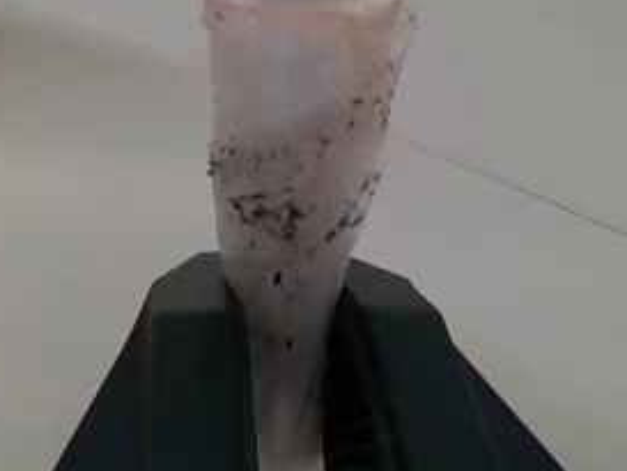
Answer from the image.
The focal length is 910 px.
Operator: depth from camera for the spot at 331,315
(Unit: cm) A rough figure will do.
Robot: 8
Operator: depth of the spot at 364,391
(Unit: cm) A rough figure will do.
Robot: 7
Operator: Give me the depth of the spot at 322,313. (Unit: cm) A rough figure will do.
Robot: 8
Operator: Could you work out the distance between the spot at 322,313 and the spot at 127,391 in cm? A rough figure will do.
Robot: 2
